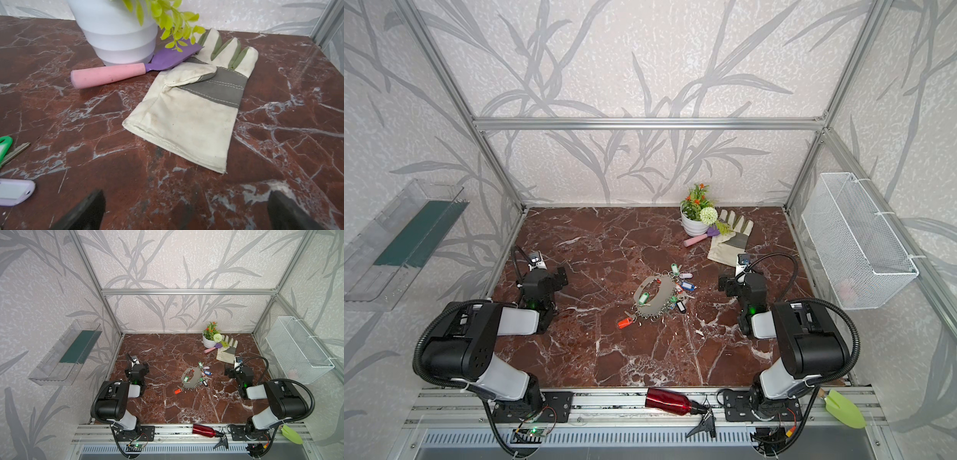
- what in-plane offset gets the end effector aligned with the pink-handled trowel near <107, 76> in the wrist cam view
Measure in millimetres.
= left 109; up 10
- Still short of the white flower pot near <111, 28> after the jaws advance 300 mm straight ahead?
= No
- Is the work glove near <191, 117> leftwards compared to the claw?
= No
- How much should the hand move in the plane at right angles to the fingers to point right at the white flower pot near <111, 28> in millimetres?
= left 89; up 72
- tcp to the work glove near <191, 117> along the approach axis, how far
Measure in millimetres.
= 120
